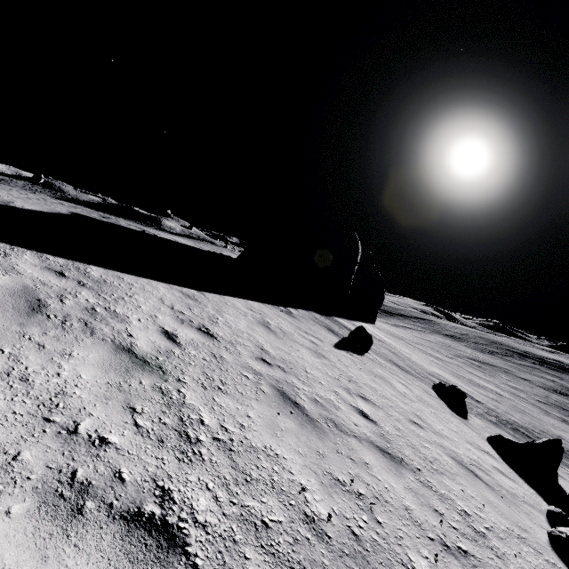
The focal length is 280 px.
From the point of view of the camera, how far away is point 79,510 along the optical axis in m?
1.86

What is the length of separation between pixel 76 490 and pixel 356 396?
5.84 meters

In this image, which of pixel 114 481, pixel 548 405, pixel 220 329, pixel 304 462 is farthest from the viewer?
pixel 548 405

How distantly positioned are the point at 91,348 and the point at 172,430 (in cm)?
157

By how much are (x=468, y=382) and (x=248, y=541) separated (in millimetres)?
25567

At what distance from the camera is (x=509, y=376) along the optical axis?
112ft

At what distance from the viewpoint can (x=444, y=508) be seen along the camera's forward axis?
13.2 ft

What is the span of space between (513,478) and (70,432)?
9344 millimetres

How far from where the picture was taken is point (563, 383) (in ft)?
128

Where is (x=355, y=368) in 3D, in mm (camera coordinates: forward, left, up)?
(9250, -2298, -2732)

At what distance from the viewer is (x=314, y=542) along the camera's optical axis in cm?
250

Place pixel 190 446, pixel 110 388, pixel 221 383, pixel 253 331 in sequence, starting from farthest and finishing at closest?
pixel 253 331 → pixel 221 383 → pixel 110 388 → pixel 190 446

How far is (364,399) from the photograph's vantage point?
22.4 feet

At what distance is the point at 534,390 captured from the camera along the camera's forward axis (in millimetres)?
30781

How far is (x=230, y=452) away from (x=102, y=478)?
1252 mm

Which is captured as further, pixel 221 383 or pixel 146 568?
pixel 221 383

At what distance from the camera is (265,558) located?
216 centimetres

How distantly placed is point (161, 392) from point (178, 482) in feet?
4.02

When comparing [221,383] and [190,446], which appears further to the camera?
[221,383]

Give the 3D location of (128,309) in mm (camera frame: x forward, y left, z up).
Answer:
(5145, 2821, -458)

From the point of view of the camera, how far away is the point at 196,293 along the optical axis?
848 cm

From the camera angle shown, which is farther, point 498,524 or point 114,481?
point 498,524

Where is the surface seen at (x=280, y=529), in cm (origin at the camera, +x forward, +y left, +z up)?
(246, 3, -212)
